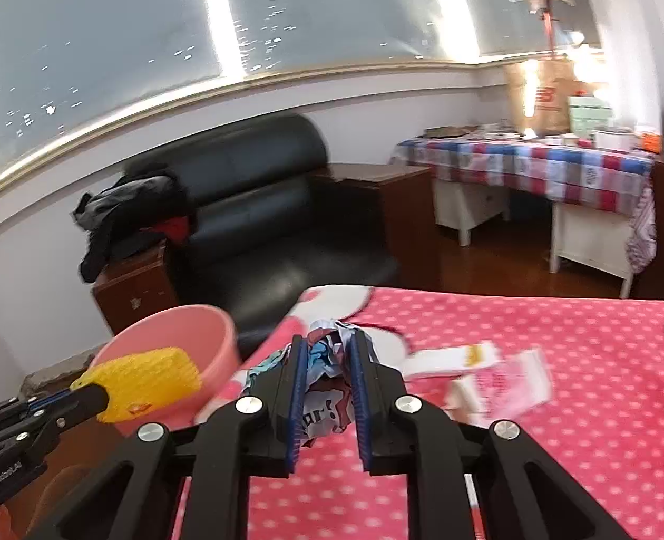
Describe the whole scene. A dark gripper holds a crumpled printed wrapper above a pink surface with white dots, where more packaging lies. To the left are a pink bin and a fuzzy yellow object by another gripper. Behind them are a black sofa, a table with a checked cloth and a row of windows.
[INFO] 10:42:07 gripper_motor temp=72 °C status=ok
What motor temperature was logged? The logged gripper motor temperature was 72 °C.
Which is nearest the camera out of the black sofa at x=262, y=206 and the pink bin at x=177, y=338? The pink bin.
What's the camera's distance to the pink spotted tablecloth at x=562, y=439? About 181 mm.
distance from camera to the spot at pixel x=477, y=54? About 1631 mm.
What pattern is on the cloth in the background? It has a checked pattern in red, white and blue.
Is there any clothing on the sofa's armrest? Yes, there is.
